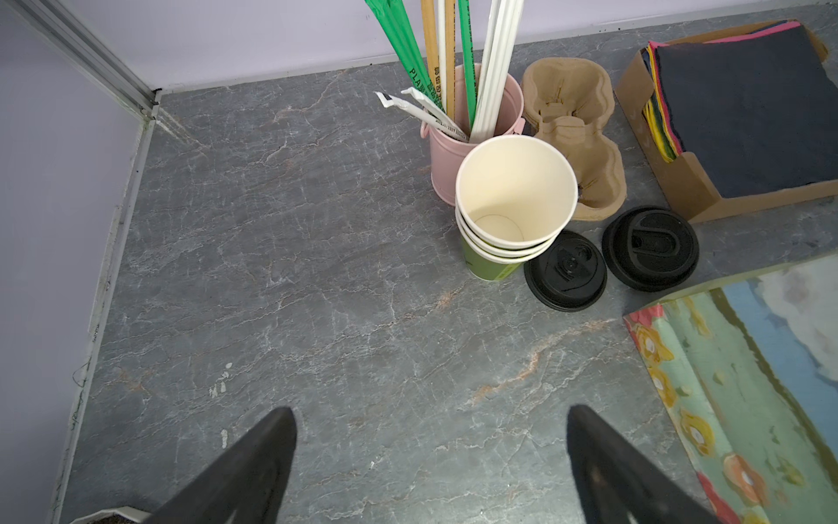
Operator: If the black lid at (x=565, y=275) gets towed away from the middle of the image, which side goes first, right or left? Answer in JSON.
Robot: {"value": "right"}
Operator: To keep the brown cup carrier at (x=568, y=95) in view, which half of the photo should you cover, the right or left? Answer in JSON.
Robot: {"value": "left"}
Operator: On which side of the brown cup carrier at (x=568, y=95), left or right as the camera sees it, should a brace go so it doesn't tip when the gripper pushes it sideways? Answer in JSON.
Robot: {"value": "right"}
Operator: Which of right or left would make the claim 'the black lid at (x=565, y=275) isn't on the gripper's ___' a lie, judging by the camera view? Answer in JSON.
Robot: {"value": "right"}
